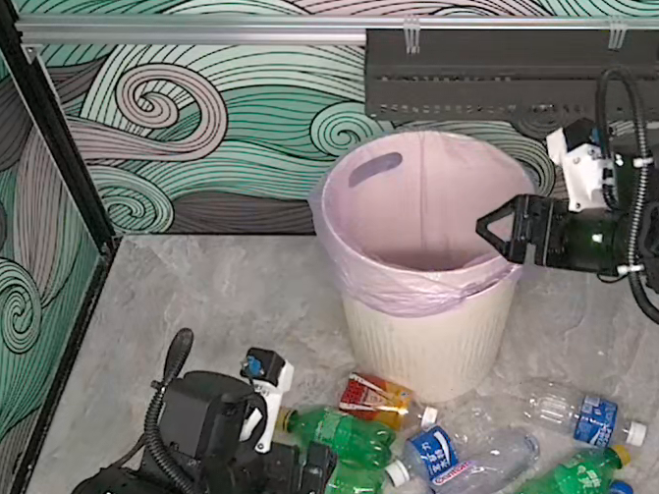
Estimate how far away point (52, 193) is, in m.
1.115
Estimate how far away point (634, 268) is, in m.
0.580
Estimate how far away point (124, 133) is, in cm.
111.6
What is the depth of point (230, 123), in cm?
111.2
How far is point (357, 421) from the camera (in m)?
0.963
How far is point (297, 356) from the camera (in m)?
1.082
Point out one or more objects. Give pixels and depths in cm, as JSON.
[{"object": "clear Ganten bottle white cap", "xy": [471, 457], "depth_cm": 92.3}, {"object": "cream ribbed waste bin", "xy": [459, 356], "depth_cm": 93.1}]
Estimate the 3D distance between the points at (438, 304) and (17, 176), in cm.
65.2
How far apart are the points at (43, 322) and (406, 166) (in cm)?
60.4
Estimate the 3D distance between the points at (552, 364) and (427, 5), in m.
0.541
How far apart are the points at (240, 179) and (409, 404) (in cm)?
49.8
